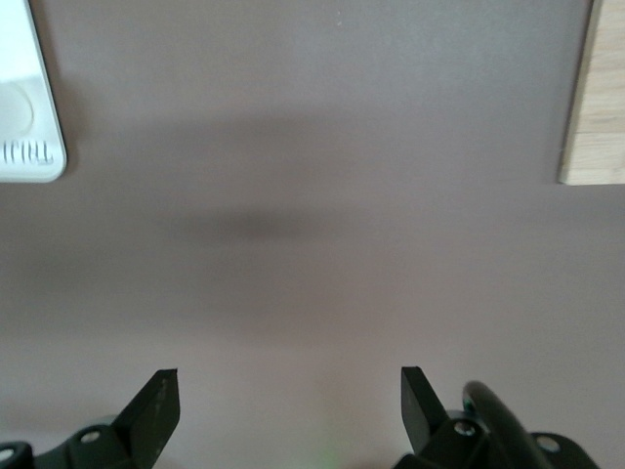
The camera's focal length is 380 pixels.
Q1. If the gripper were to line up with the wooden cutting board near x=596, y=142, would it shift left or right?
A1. right

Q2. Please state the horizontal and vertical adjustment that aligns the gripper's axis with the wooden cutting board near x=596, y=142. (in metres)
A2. 0.306 to the right, 0.130 up

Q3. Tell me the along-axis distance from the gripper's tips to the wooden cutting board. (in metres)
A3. 0.239

